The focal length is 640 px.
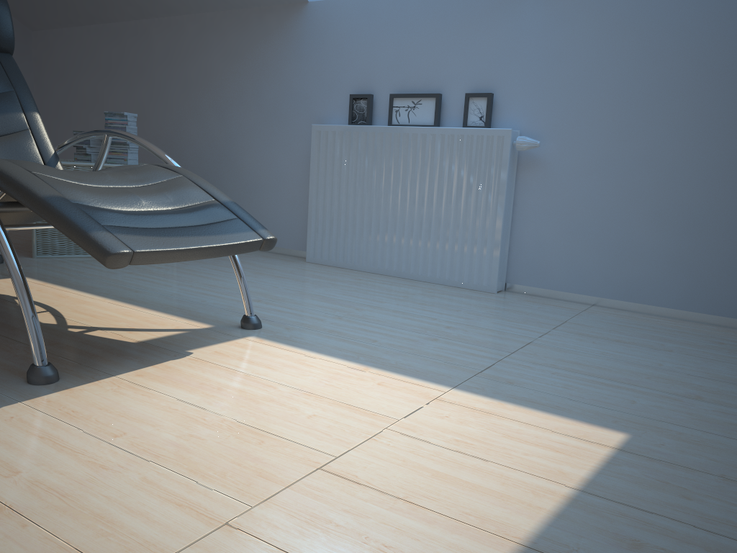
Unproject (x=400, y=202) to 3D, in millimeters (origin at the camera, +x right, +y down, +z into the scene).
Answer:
(170, -392, 3393)

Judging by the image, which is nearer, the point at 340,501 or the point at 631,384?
the point at 340,501

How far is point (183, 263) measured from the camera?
11.5 feet

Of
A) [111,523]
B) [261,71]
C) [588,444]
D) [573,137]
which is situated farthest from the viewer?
[261,71]

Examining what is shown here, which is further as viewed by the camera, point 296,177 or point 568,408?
point 296,177

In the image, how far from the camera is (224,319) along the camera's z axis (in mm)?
2348

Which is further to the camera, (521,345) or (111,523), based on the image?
(521,345)

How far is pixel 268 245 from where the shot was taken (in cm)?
202

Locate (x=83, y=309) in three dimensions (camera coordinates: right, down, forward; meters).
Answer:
(-1.05, 0.12, 2.36)

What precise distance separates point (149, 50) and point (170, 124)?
0.56 metres

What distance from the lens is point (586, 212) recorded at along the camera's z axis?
299 centimetres

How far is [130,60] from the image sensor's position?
4623 mm

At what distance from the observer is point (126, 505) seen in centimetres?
108

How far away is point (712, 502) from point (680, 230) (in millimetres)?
1838

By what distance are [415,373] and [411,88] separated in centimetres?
202

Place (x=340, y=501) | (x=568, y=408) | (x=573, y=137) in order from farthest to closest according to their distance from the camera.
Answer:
(x=573, y=137) > (x=568, y=408) > (x=340, y=501)

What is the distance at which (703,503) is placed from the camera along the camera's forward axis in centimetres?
120

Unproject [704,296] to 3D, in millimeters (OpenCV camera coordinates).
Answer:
(1454, 86, 2765)

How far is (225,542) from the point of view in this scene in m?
0.99

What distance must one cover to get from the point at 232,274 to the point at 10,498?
2201 millimetres

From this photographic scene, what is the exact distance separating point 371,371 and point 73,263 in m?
2.13

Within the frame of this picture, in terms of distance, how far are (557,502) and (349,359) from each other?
2.94 ft

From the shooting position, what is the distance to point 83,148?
369 centimetres
